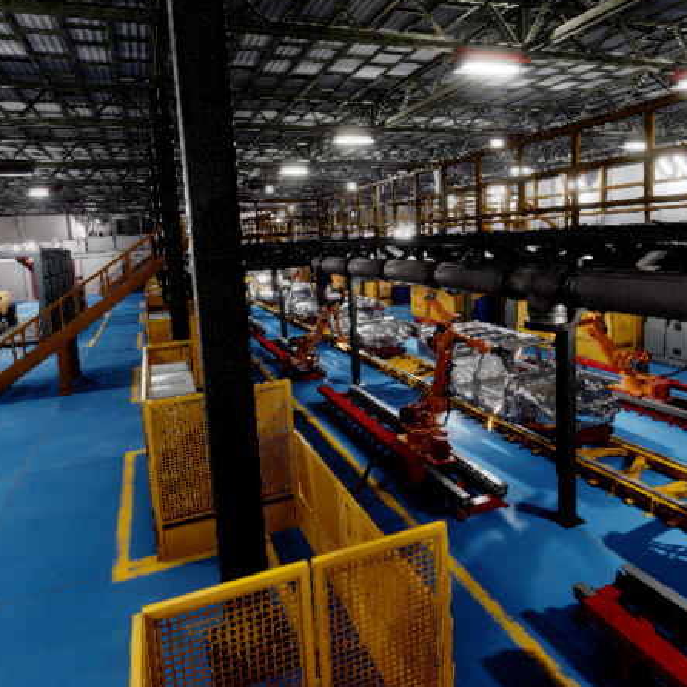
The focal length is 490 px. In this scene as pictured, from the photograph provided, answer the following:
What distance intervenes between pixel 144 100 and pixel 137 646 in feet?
56.5

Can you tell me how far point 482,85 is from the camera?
16.3 meters

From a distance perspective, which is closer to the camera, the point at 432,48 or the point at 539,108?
the point at 432,48

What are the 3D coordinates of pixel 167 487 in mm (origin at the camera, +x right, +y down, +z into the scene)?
(-2483, 1980, 7099)

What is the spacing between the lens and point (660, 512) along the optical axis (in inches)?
299

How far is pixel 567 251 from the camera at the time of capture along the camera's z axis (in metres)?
9.03

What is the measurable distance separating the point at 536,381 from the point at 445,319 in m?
7.81

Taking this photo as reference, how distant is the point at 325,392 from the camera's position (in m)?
11.9

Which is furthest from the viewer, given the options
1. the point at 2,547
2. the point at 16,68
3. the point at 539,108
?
the point at 539,108

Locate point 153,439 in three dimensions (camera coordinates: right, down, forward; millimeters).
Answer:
(-2527, 1240, 6637)

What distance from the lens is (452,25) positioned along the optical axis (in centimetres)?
1110

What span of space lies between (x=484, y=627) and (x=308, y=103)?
659 inches

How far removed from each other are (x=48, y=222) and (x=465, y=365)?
1887 inches

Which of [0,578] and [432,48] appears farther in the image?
[432,48]

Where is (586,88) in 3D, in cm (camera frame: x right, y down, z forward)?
(892, -943, 1748)

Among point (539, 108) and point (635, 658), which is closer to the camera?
point (635, 658)

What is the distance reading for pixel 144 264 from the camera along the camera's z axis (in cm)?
4782

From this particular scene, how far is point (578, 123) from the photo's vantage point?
19.8 ft

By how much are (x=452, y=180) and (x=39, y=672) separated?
35998 mm

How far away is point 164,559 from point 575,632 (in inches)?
201

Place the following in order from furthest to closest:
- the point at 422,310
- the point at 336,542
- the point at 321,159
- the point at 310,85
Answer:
the point at 422,310 > the point at 321,159 > the point at 310,85 > the point at 336,542

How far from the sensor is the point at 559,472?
24.1 ft

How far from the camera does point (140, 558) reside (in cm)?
710
